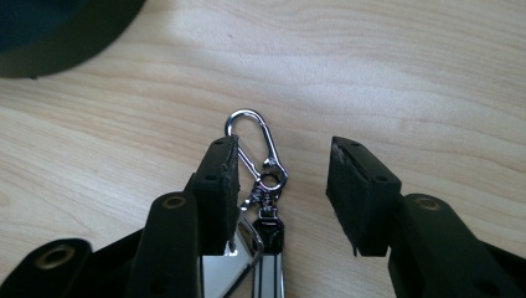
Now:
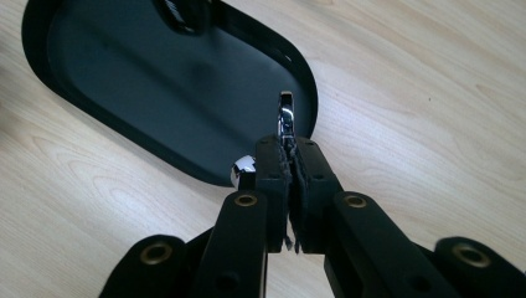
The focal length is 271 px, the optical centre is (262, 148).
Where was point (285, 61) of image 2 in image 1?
out of view
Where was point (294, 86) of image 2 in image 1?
out of view
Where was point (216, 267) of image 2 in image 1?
on the gripper
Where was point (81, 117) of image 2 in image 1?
out of view
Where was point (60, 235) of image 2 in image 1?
out of view
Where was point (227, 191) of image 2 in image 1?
[42, 88]
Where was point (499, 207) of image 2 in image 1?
out of view
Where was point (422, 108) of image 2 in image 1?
out of view
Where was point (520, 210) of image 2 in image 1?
out of view
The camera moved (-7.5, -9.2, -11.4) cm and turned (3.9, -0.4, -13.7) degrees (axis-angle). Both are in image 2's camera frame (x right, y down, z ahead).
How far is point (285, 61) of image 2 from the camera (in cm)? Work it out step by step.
In image 1: out of view, so can't triangulate
Estimated depth ≈ 27.6 cm
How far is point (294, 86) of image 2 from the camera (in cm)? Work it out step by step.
In image 1: out of view, so can't triangulate
Estimated depth ≈ 27.6 cm
